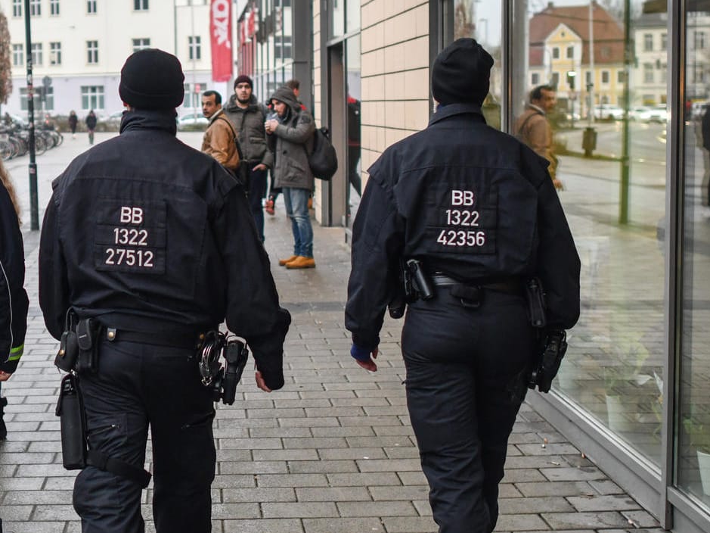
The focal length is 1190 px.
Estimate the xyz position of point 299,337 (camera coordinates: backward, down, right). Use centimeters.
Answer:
(-865, 51, -41)

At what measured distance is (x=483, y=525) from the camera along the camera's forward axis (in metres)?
3.89

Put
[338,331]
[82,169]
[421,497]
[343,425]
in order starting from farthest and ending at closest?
[338,331] → [343,425] → [421,497] → [82,169]

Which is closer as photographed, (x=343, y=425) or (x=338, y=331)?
(x=343, y=425)

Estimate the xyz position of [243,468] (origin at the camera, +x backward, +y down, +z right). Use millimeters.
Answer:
(-5602, 947, -526)

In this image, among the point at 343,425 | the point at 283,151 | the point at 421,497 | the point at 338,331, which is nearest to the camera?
the point at 421,497

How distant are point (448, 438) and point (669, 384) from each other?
130cm

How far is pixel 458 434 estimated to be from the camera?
3.88m

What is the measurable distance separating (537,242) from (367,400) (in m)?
3.13

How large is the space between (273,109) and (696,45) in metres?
7.73

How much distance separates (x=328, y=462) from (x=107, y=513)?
7.70ft

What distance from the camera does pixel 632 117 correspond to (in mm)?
5448

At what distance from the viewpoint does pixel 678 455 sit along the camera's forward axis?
4.75 meters

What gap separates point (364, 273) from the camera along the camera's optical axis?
13.0 feet

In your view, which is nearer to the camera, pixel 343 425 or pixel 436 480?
pixel 436 480

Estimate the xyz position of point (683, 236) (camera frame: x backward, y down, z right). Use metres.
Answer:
(-4.76, -0.12, 1.26)

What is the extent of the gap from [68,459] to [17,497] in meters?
1.78

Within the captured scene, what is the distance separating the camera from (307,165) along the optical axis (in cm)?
1181

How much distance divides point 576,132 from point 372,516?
246cm

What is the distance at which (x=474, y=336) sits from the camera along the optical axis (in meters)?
3.84

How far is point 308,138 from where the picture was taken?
11.7m

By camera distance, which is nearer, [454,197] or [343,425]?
[454,197]

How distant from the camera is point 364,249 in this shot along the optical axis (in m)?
3.98
